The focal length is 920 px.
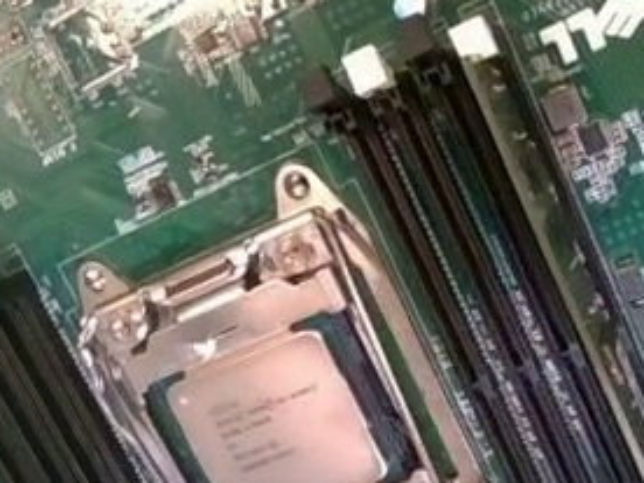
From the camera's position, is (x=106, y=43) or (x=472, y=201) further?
(x=106, y=43)

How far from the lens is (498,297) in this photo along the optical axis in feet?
0.61

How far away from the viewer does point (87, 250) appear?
0.22 metres

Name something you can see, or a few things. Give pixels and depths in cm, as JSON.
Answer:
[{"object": "cpu", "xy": [278, 418], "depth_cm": 20.5}]

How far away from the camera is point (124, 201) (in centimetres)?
21.4

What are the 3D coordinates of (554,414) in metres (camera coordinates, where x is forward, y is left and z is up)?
(0.189, -0.049, -0.037)

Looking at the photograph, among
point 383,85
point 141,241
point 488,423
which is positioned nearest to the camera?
point 383,85

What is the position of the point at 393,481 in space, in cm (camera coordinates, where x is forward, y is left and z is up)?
(20.1, -1.6, -5.4)

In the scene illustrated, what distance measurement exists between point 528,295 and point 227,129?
0.07m

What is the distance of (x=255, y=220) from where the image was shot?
205 millimetres

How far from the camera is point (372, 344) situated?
195 mm

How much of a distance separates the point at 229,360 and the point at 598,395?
8.0cm

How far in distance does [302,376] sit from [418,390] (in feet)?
0.08

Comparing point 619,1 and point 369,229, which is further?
point 369,229

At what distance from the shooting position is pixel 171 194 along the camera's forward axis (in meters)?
0.21

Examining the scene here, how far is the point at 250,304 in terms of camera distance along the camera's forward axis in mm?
201

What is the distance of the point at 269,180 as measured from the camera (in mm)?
202

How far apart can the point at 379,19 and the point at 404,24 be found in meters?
0.02
